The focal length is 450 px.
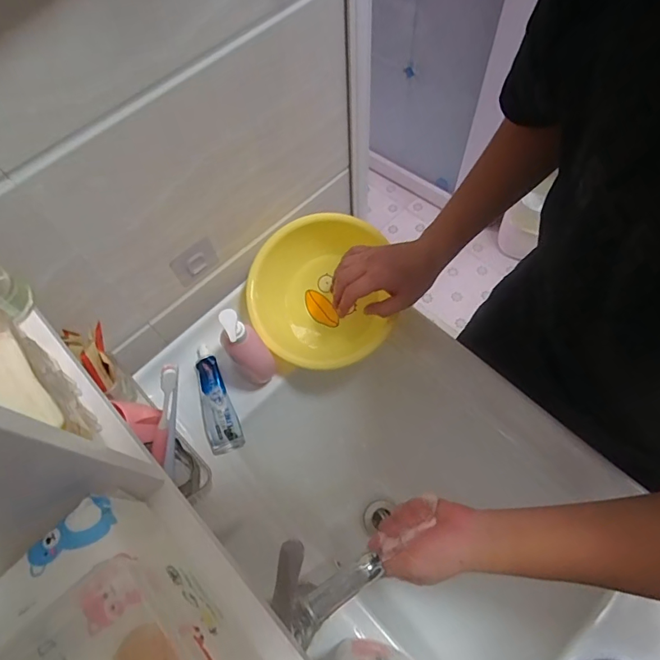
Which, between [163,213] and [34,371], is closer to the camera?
[34,371]

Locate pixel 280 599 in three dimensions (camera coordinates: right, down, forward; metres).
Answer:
(-0.044, 0.240, 0.401)

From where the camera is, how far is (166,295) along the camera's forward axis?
662 mm

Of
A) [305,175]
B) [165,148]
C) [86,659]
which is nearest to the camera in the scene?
[86,659]

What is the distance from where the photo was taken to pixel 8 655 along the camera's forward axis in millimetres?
180

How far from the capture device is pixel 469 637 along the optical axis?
67.8 centimetres

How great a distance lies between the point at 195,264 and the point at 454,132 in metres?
1.220

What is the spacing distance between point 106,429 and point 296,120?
0.485 metres

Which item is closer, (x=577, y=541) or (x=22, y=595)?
(x=22, y=595)

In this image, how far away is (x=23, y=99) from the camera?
0.375m

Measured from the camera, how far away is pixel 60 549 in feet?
0.656

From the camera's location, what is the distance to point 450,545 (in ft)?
1.547

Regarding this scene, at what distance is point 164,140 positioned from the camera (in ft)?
1.636

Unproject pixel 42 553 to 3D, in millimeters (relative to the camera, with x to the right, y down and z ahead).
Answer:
(-127, 99, 200)

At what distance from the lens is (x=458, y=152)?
1.576 meters

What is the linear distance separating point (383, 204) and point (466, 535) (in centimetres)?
145.7

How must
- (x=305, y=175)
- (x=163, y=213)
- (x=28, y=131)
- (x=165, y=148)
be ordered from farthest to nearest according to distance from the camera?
1. (x=305, y=175)
2. (x=163, y=213)
3. (x=165, y=148)
4. (x=28, y=131)

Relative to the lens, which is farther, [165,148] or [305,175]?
[305,175]

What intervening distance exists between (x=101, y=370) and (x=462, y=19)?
1.368m

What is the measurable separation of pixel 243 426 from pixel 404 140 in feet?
3.942

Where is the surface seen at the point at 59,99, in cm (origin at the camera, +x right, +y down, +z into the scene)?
(-23.7, -20.1, 39.4)

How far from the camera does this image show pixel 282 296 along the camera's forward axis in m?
0.743

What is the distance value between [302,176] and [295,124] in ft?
0.278
